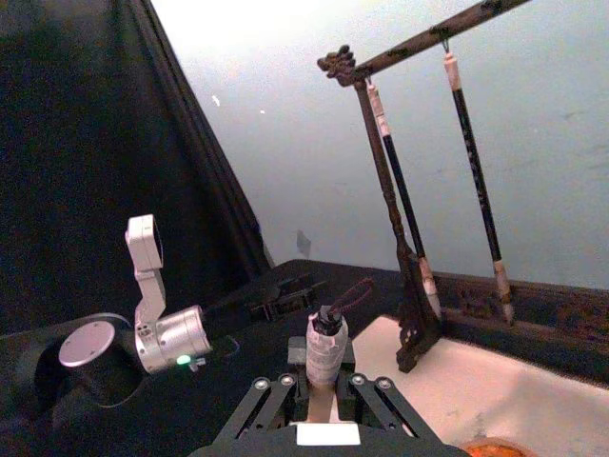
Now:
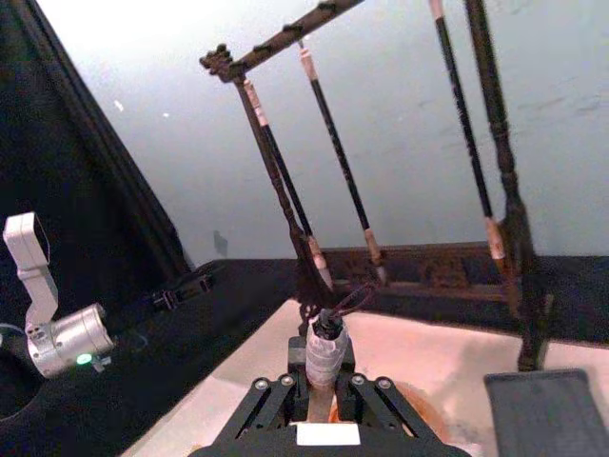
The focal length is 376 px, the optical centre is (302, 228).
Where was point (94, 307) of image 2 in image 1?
[195, 309]
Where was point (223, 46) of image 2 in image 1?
[346, 47]
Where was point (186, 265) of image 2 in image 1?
[267, 263]
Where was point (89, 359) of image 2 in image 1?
[188, 360]
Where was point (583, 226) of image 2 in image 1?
out of view
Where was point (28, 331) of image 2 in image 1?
[137, 328]
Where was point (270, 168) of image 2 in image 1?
[384, 181]
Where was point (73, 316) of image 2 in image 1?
[176, 316]
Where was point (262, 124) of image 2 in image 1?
[383, 133]
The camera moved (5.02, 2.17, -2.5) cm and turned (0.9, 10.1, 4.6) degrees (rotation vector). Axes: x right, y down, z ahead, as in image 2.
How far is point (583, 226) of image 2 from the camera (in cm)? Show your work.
In image 1: out of view, so can't triangulate
Depth ≈ 42.1 cm
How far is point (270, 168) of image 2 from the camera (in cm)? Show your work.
In image 1: (384, 181)
Lens distortion: small
Corrected for the turn = (384, 181) rotated by (-0.9, -10.1, -4.6) degrees = (313, 184)
Shift in x = 313 − 270 = 43 px
Pixels from centre = 313 − 302 = 11 px
Depth = (focal length × move right − pixels from centre × move ahead) ÷ shift = (376 × 5.02 − 11 × (-2.5)) ÷ 43 = (1887.52 − (-27.5)) ÷ 43 = 1915.02 ÷ 43 = 44.5 cm
